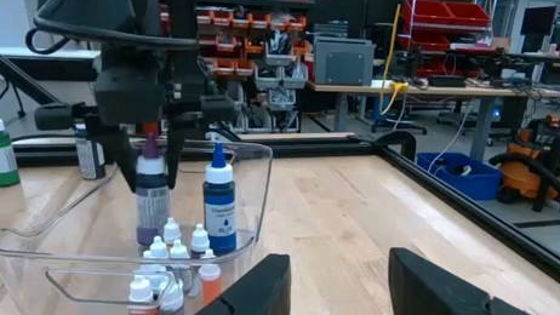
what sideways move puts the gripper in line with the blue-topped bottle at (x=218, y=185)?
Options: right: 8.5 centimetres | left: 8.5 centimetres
left: 8.5 centimetres
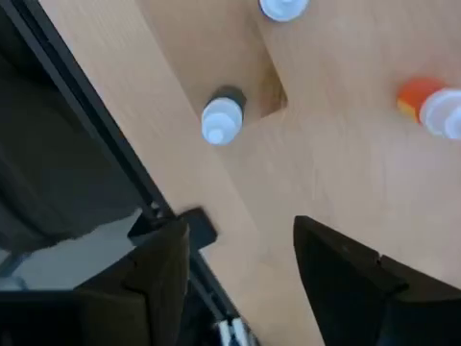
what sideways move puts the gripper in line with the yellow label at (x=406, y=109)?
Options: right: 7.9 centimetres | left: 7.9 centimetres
right: 7.9 centimetres
